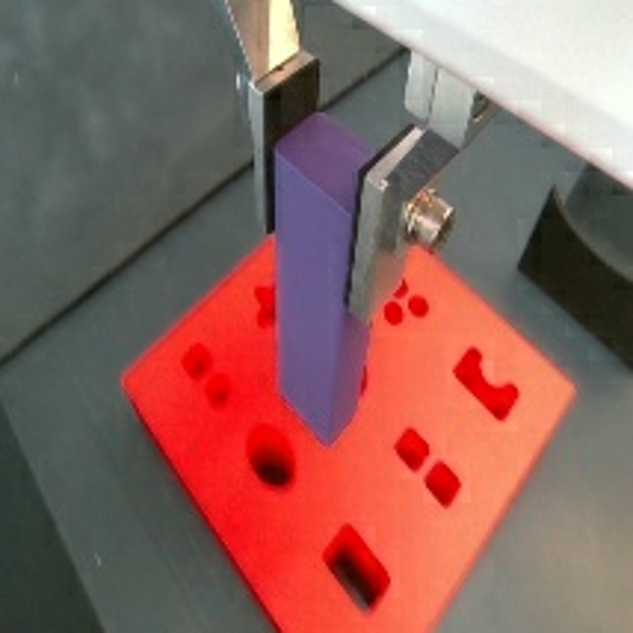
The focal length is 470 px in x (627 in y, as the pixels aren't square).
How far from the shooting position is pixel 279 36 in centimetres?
13.4

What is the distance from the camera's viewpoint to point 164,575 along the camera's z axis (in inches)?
12.18

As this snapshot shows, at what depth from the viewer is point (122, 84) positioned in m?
0.414

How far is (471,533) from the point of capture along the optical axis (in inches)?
11.05

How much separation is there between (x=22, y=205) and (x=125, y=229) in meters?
0.084

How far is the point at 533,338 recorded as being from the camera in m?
0.404

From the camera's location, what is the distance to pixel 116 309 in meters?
0.408

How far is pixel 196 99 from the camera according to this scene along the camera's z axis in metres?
0.450

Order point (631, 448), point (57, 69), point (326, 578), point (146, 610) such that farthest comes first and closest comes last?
point (57, 69), point (631, 448), point (146, 610), point (326, 578)

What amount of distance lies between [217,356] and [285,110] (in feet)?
0.699

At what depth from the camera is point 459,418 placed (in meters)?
0.314

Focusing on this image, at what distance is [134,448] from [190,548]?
0.253 feet

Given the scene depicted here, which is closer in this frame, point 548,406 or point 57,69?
point 548,406

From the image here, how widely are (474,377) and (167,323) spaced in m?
0.255

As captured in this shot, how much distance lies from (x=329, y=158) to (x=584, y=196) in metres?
0.413

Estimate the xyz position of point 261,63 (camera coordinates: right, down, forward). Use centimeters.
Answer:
(-1.6, -5.4, 13.2)

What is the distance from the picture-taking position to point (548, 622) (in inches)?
11.99

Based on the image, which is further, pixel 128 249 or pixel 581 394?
pixel 128 249

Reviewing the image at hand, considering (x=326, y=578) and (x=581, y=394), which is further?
(x=581, y=394)

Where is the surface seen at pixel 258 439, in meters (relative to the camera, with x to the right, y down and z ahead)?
(-0.040, 0.063, 0.315)

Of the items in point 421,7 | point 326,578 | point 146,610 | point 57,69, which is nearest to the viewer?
point 421,7

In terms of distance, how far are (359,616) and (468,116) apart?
223 mm

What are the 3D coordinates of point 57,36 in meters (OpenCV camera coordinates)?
(-0.219, -0.178, 0.386)
